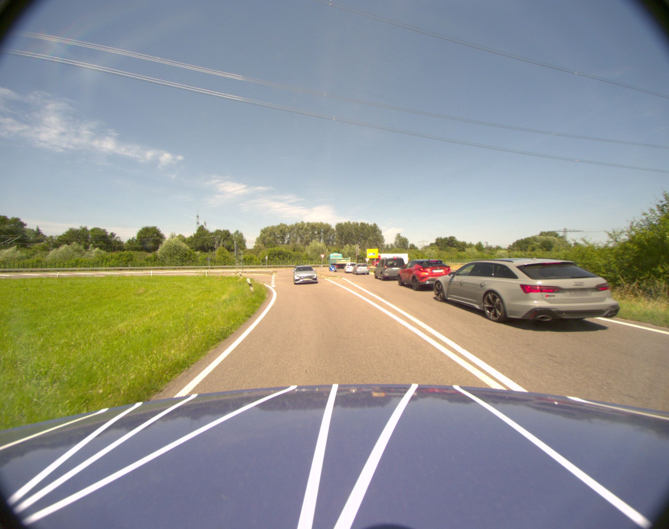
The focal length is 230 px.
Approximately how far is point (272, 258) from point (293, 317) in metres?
56.0

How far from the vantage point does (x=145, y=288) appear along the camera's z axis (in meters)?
20.8

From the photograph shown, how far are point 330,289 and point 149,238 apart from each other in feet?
288

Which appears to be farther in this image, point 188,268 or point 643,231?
point 188,268

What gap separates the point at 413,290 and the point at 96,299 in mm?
19372

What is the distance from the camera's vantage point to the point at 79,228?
72774mm

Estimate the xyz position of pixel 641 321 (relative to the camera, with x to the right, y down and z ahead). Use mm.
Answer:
(6908, 1234, 5305)

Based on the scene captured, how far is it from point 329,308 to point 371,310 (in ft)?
5.13

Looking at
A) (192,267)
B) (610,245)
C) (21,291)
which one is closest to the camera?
(610,245)

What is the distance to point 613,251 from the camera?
13.9m

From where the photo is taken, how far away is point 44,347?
21.8ft

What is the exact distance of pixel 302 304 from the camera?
978 centimetres

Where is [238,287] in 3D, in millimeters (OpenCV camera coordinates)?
(-8306, 1698, 19989)

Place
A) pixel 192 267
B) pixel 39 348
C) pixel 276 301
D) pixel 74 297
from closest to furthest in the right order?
pixel 39 348
pixel 276 301
pixel 74 297
pixel 192 267

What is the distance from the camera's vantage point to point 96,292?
1814cm

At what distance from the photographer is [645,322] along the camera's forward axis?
5229 mm

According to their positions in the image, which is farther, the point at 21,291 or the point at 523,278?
the point at 21,291

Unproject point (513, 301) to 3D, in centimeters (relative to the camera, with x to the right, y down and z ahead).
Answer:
(369, 72, 489)

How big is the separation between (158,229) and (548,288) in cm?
9994

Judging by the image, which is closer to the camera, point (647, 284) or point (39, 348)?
point (39, 348)

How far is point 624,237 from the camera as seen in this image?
467 inches

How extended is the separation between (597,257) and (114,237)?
107851mm

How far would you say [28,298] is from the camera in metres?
15.2
